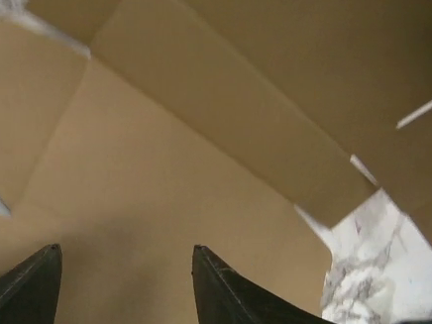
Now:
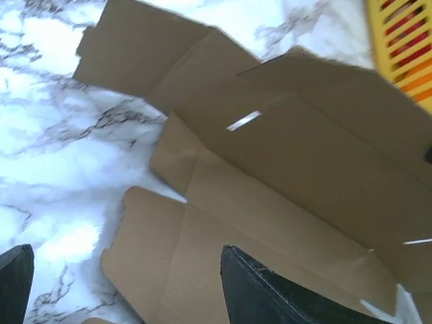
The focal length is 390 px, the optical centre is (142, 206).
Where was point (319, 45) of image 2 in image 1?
out of view
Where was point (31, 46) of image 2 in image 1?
out of view
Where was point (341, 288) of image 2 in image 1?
[295, 199]
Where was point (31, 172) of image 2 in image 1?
out of view
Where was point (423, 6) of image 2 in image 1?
out of view
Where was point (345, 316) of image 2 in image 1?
on the gripper
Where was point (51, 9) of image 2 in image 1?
out of view
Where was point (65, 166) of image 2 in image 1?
out of view
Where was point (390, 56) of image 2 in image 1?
out of view
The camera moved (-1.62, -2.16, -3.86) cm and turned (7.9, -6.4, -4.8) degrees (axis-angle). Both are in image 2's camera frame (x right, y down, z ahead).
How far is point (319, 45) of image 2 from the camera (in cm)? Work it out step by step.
In image 1: out of view, so can't triangulate
Depth by eye: about 37.6 cm
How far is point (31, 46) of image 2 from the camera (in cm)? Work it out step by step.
In image 1: out of view, so can't triangulate
Depth by eye: about 24.5 cm
